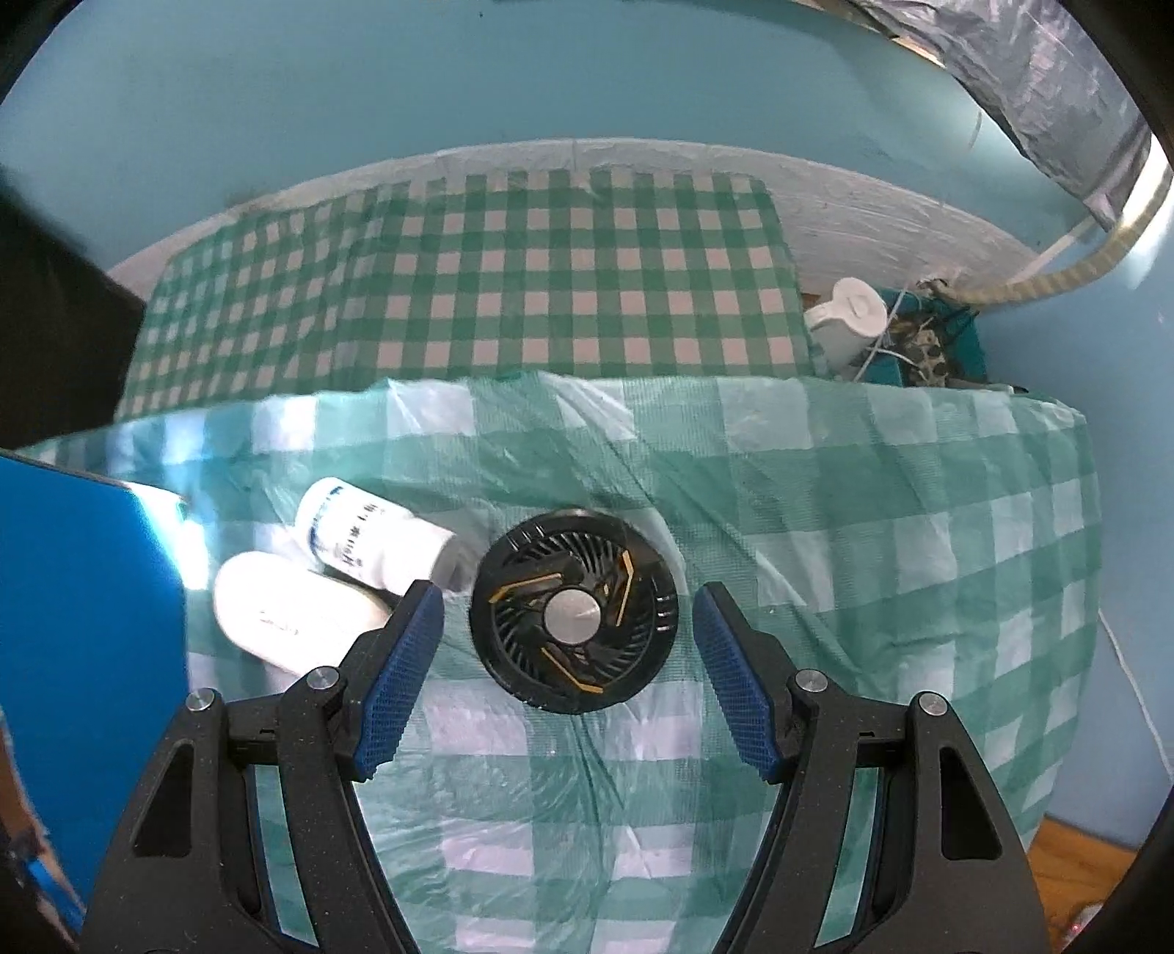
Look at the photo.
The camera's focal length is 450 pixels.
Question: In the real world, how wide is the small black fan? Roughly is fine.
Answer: ~57 mm.

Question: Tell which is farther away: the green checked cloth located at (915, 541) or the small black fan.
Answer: The green checked cloth.

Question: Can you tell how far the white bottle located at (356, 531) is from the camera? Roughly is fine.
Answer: ~123 mm.

